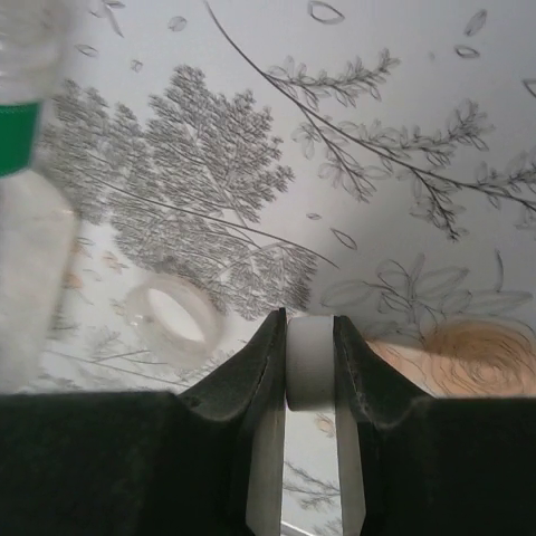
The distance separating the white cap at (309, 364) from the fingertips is 0.021 m.
